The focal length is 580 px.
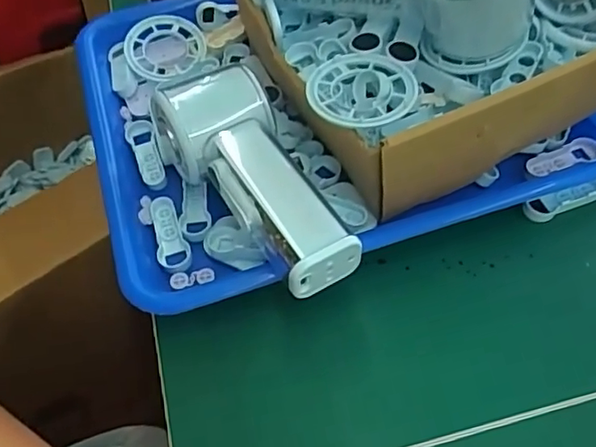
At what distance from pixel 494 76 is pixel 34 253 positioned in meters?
0.443

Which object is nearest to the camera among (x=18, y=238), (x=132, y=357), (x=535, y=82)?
(x=535, y=82)

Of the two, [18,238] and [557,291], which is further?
[18,238]

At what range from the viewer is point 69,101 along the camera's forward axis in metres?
0.829

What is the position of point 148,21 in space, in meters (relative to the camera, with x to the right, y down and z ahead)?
(-0.110, -0.149, 0.424)

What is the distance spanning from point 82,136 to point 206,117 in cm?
60.7

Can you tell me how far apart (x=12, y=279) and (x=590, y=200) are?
0.478 metres

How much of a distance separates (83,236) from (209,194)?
25.8 centimetres

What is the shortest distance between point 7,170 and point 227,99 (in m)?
0.647

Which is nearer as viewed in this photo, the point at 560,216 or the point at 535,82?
the point at 535,82

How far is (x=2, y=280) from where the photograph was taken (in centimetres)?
52.8

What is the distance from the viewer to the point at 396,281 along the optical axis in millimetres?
330

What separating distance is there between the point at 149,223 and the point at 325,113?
0.129m

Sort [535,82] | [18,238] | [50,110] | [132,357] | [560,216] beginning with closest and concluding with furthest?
[535,82] → [560,216] → [18,238] → [132,357] → [50,110]

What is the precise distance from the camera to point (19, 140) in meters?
0.846

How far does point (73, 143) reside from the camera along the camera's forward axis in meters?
0.869

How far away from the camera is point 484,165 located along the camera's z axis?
328 millimetres

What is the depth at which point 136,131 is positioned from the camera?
38.5cm

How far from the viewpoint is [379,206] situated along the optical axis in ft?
1.064

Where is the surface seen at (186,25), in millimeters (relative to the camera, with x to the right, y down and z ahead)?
(-82, -147, 428)

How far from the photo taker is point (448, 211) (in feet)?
1.044

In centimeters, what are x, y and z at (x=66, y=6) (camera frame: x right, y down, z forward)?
(-34.5, -32.5, 86.1)

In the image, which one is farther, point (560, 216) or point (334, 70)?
point (560, 216)
